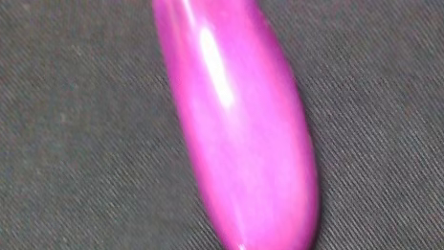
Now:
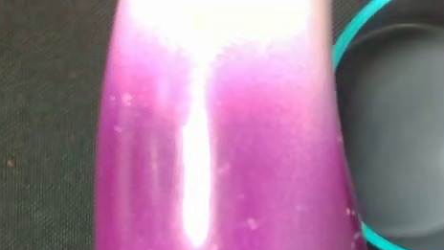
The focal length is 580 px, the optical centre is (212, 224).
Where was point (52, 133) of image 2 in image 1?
out of view
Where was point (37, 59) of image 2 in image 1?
out of view
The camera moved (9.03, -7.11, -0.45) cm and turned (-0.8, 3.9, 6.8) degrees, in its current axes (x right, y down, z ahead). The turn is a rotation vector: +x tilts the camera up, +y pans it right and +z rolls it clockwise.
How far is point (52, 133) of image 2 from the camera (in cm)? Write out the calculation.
Match in image 1: out of view, so can't triangulate
Estimated depth ~ 26.0 cm
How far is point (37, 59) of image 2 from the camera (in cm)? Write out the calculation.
Match in image 1: out of view, so can't triangulate
Estimated depth ~ 25.2 cm
